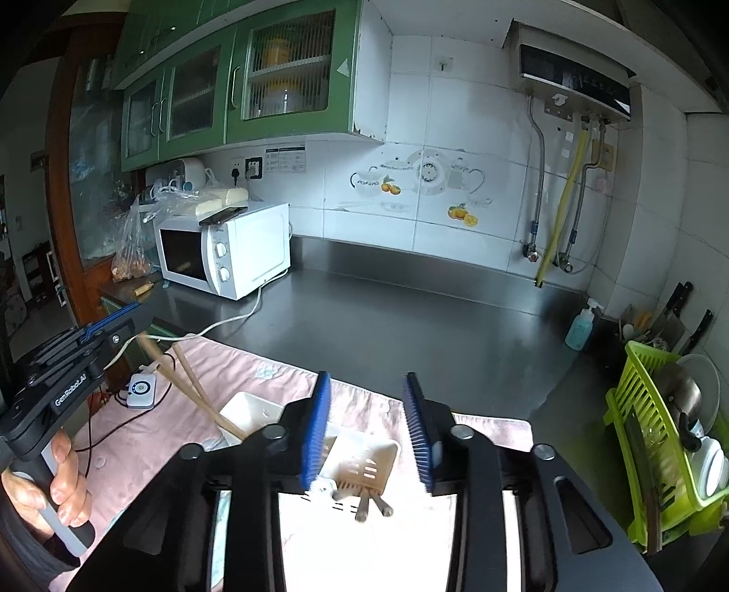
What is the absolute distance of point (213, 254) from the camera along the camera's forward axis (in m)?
0.72

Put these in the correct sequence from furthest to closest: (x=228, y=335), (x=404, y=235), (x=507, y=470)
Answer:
1. (x=404, y=235)
2. (x=228, y=335)
3. (x=507, y=470)

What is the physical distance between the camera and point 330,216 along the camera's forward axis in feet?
3.15

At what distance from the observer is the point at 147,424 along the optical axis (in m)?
0.37

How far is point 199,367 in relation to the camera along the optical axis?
51.7 cm

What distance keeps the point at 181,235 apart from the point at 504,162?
3.445 feet

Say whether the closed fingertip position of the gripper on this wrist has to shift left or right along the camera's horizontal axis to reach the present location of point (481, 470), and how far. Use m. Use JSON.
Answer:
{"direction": "right", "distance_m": 0.030}

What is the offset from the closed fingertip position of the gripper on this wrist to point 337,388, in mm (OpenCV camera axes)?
(-50, 111, 386)

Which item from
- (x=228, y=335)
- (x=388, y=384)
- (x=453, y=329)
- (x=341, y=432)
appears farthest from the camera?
(x=453, y=329)

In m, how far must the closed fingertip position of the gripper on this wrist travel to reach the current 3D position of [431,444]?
0.06

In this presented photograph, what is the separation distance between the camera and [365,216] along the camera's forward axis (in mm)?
923

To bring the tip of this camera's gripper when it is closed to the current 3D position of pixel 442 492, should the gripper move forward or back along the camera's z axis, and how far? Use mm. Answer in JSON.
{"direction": "back", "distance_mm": 62}

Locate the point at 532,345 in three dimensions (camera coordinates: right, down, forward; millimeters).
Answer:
(486, 103, 697)

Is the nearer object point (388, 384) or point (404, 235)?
point (388, 384)

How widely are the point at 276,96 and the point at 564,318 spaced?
1192 mm

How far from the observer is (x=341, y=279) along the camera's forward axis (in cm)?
98.2

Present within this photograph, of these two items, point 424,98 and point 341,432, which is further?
point 424,98

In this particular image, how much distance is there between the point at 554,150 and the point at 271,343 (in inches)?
39.02

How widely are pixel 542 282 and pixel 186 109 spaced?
51.93 inches

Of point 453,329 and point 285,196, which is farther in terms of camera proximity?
point 285,196

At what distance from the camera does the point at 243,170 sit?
0.96 meters

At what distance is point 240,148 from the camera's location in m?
0.92

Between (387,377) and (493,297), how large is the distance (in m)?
0.54

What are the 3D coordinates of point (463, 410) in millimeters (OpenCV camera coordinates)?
(194, 197, 498)

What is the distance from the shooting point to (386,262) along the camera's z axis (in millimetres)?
957

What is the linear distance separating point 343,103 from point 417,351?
596mm

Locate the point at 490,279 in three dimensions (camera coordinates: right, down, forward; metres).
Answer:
(0.425, -0.102, 0.867)
